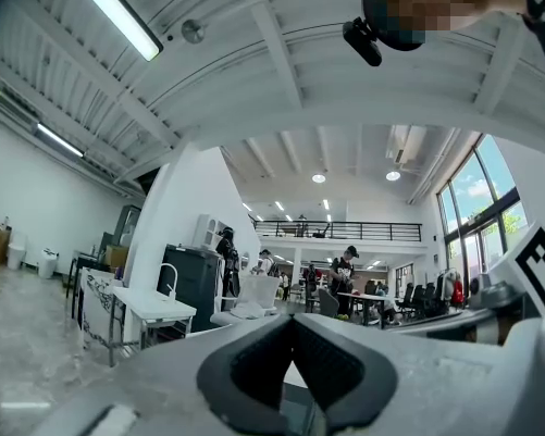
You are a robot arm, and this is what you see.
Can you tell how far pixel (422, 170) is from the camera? 434.6 cm
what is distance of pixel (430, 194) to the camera 444.2 cm
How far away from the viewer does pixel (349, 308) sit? 215.6 cm
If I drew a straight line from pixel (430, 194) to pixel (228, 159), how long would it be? 837.9 cm
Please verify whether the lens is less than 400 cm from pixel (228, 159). no
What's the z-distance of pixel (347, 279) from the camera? 236.8 cm
